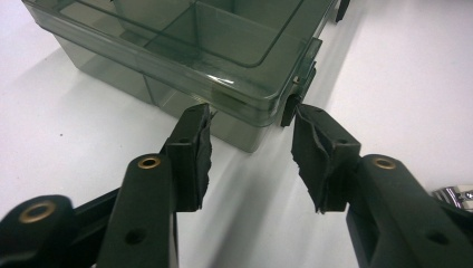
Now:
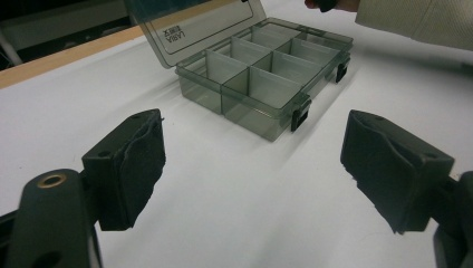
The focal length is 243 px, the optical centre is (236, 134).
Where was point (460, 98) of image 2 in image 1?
out of view
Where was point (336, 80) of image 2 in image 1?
[336, 18]
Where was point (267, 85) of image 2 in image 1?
[232, 40]
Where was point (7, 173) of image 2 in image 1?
out of view
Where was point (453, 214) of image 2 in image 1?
on the gripper
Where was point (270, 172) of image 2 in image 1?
[256, 223]
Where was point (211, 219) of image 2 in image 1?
out of view
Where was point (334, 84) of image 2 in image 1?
[333, 24]
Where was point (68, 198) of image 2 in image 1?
on the gripper
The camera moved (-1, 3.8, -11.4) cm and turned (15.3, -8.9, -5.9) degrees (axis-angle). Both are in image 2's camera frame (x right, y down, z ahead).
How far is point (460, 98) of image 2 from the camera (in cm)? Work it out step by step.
Match in image 1: out of view, so can't triangulate
Depth by eye ≈ 29.4 cm
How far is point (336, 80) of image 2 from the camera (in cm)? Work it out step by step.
Match in image 1: (336, 18)
Lens distortion: small
With the camera's turn undone = (336, 18) rotated by (-15.3, 8.9, 5.9) degrees = (381, 97)
Parallax in x = 381 - 336 = 45 px
Pixels from centre = 381 - 236 = 145 px
Depth = (focal length * move right - pixels from centre * move ahead) / parallax = (243 * (-1) - 145 * (-11.4)) / 45 = (-243 - (-1653)) / 45 = 1410 / 45 = 31.3 cm
